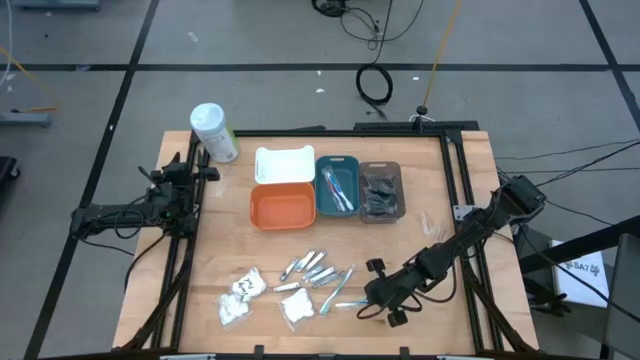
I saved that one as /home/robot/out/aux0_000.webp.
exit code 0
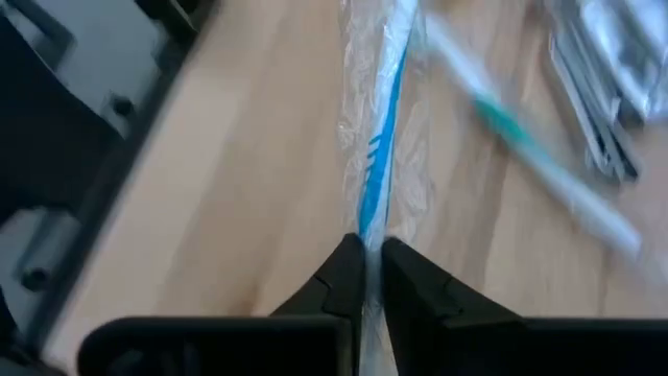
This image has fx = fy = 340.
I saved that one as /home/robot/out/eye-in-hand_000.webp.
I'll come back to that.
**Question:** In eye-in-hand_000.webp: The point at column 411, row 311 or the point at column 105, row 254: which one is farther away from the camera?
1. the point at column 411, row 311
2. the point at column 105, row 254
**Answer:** 2

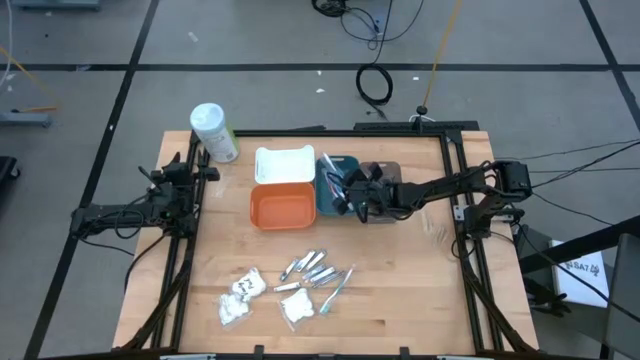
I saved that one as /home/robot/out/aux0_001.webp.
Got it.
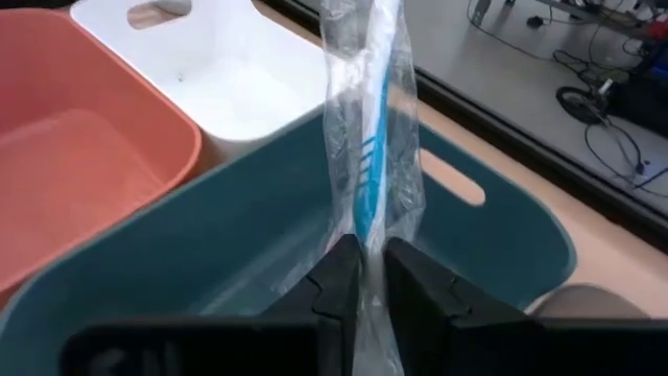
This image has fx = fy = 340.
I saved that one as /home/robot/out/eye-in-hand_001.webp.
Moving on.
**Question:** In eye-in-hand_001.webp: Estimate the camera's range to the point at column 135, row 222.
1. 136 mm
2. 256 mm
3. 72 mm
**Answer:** 1

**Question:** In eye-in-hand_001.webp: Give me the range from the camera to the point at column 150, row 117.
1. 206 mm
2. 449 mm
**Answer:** 1

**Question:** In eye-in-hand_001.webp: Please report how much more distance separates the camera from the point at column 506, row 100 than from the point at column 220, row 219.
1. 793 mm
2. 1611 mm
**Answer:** 2

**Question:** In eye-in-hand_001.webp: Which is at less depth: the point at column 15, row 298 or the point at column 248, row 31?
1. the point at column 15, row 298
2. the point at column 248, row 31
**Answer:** 1

